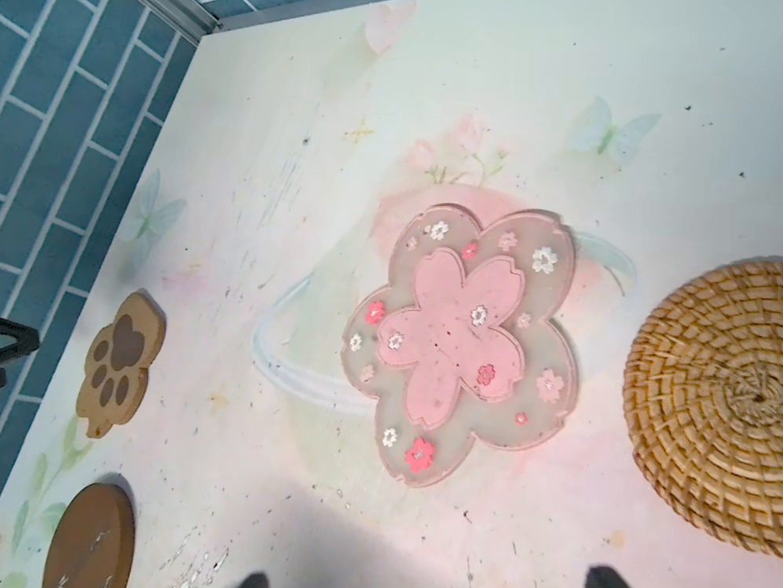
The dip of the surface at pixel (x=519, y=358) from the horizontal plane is 1°.
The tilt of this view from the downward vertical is 42°.
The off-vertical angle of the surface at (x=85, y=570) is 89°.
